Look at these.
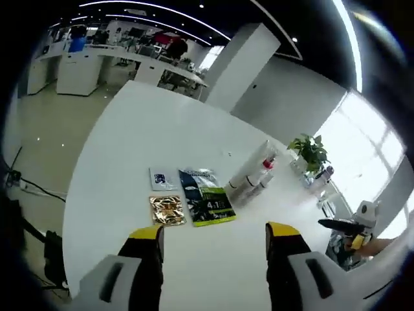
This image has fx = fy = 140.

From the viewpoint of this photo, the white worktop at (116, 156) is 25.7 centimeters away.
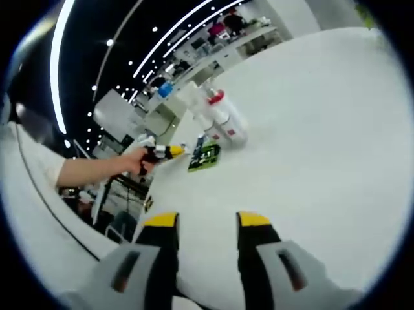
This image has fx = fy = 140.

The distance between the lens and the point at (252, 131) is 32.3 centimeters.
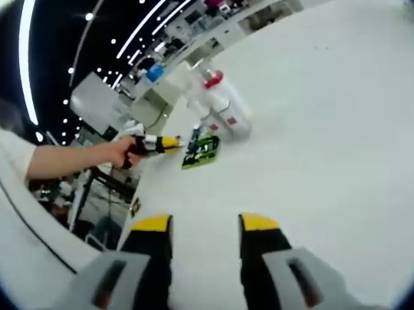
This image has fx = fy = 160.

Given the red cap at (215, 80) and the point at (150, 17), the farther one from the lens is the point at (150, 17).
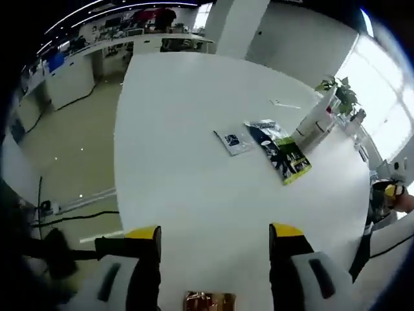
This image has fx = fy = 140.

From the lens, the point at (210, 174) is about 20.0 centimeters away.
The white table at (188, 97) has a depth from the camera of 29.9 centimeters.
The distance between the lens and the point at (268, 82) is 54.5 centimeters.
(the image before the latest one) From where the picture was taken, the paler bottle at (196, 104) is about 29.6 centimeters away.
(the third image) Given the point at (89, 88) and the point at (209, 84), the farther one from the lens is the point at (89, 88).
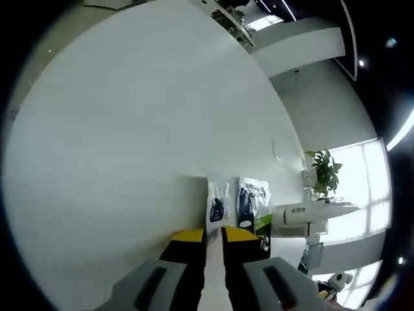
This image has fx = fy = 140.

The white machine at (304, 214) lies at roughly 19.1 centimeters from the camera.
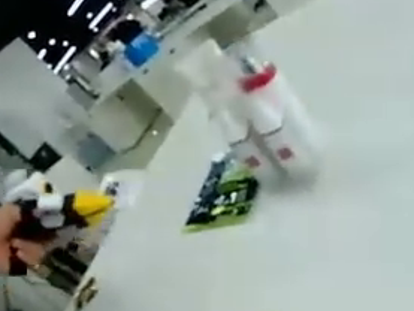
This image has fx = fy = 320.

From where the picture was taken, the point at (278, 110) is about 31.3 centimeters away.
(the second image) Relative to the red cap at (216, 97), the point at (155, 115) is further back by 321.5 centimeters.
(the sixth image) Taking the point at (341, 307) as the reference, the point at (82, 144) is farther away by 397.7 centimeters.
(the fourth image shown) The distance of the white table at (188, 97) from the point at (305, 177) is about 32.4 centimeters.
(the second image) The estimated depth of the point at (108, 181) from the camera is 49.3 centimeters.
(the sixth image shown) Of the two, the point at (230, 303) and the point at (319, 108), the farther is the point at (319, 108).
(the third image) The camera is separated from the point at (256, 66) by 44.9 centimeters.
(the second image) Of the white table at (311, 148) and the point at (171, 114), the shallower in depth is the white table at (311, 148).
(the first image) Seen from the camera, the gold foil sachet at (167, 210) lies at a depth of 24.1 centimeters.
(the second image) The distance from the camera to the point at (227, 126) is 28.3 centimeters.
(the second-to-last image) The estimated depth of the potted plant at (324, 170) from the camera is 80.7 centimeters.
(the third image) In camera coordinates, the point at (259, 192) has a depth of 23.0 centimeters.
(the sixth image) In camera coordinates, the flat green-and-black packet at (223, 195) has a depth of 43.4 centimeters.
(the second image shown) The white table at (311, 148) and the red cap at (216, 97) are 21.3 centimeters apart.
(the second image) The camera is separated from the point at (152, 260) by 4.6 centimeters.
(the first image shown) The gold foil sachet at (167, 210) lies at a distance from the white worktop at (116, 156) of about 17.1 centimeters.
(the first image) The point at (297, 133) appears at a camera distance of 225.8 centimeters.
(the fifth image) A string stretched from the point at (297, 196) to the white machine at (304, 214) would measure 43.9 centimeters.
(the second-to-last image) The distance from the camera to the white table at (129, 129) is 9.0 centimeters.
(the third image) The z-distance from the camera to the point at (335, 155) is 16.9 centimeters.
